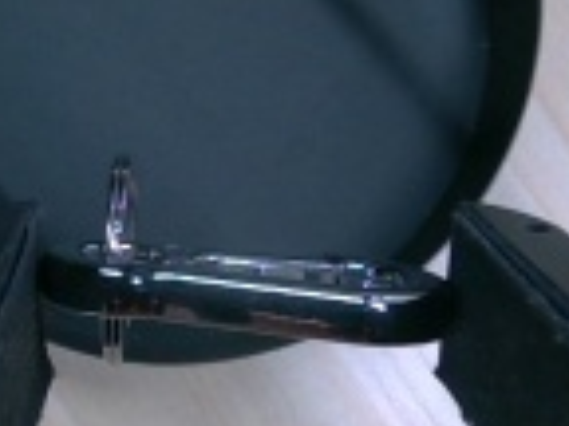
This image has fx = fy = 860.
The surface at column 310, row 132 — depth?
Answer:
8.3 inches
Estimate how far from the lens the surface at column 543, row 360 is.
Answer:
3.2 inches
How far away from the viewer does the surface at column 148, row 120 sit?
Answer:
8.1 inches
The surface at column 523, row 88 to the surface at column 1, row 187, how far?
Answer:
4.7 inches
